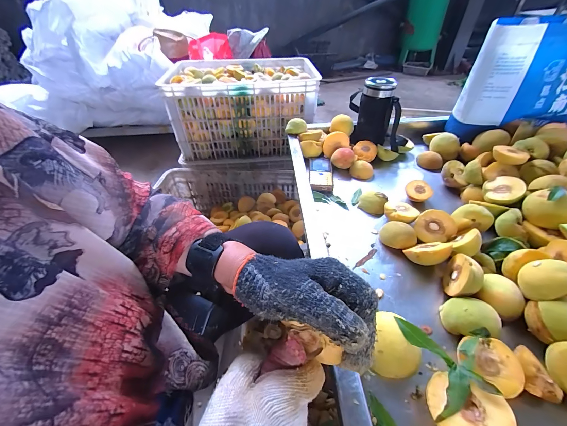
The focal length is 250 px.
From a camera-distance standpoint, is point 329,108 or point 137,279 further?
point 329,108

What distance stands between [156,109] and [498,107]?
57.72 inches

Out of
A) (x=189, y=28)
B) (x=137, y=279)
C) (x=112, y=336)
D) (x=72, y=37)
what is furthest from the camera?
(x=189, y=28)

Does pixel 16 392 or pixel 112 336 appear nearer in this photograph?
pixel 16 392

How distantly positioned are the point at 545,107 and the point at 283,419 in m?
0.842

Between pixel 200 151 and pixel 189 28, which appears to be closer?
pixel 200 151

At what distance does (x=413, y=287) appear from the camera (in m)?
0.385

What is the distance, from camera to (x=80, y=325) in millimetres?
179

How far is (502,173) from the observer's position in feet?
1.660

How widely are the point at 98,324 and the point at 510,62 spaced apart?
32.57 inches

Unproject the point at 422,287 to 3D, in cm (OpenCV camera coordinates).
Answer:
(21.7, 11.6, 38.5)

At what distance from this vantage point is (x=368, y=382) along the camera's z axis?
0.950 feet

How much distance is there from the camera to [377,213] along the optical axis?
1.661 feet

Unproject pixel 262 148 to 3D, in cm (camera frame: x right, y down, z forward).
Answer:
(-7.7, -23.7, 90.5)

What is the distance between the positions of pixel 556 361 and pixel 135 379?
458 mm

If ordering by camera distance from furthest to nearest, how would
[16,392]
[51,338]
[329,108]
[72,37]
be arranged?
1. [329,108]
2. [72,37]
3. [51,338]
4. [16,392]

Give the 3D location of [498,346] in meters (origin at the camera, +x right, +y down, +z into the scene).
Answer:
(0.249, 0.154, 0.285)

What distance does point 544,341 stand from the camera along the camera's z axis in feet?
0.988

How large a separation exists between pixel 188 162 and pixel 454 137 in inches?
32.57

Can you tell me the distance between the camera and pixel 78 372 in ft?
0.578

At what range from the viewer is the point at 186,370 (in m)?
0.312

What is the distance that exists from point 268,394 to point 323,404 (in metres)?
0.364

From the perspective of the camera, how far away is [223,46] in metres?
1.301
